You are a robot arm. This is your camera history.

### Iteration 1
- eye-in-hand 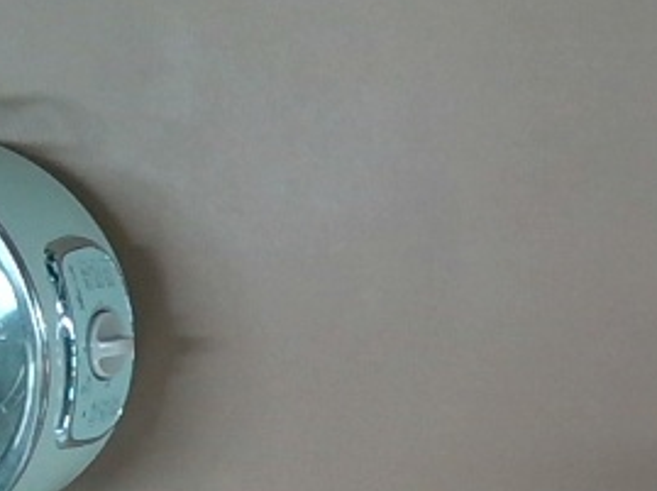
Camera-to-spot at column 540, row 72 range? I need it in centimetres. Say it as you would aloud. Sixty centimetres
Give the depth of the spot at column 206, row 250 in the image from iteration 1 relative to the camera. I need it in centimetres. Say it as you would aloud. Sixty-five centimetres
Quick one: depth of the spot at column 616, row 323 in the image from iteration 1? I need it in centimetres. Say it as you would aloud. Sixty centimetres

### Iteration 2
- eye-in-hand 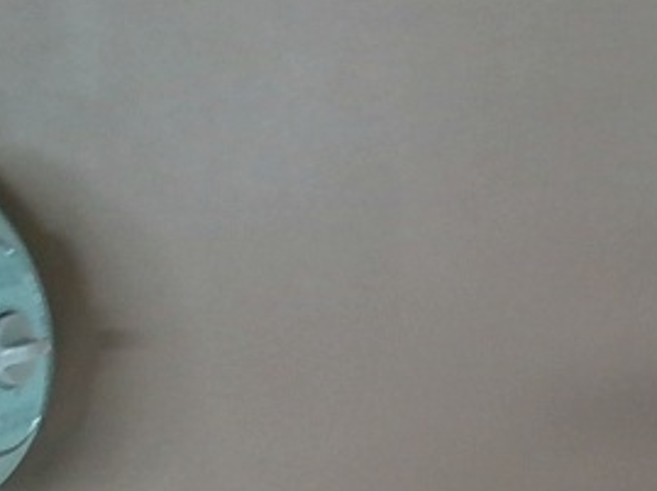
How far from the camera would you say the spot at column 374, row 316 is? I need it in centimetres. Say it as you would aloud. Fifty-eight centimetres

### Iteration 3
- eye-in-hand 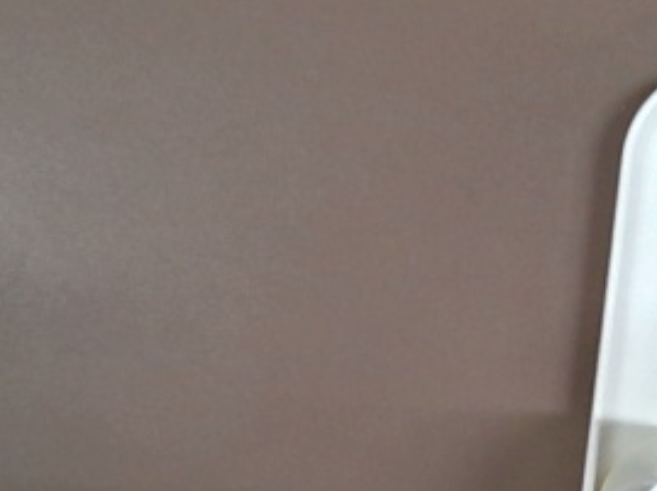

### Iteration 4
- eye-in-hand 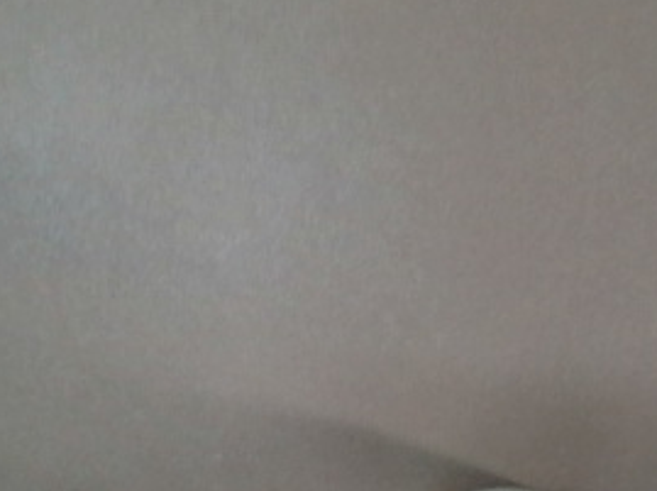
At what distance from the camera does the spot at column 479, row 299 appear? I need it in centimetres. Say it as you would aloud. Twenty-two centimetres
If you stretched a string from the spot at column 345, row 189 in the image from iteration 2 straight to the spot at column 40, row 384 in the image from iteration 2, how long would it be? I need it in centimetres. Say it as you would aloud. Twenty-one centimetres

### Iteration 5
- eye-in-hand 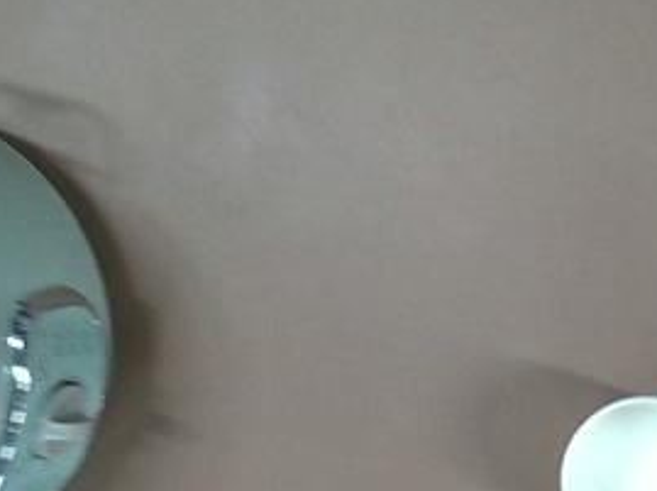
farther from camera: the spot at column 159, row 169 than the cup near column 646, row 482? Yes
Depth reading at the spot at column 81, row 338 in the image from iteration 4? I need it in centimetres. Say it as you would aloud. Twenty-three centimetres
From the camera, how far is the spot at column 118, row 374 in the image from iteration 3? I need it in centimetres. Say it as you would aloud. Thirty-three centimetres
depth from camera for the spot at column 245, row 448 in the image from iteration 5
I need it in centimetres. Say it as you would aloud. Fifty-five centimetres
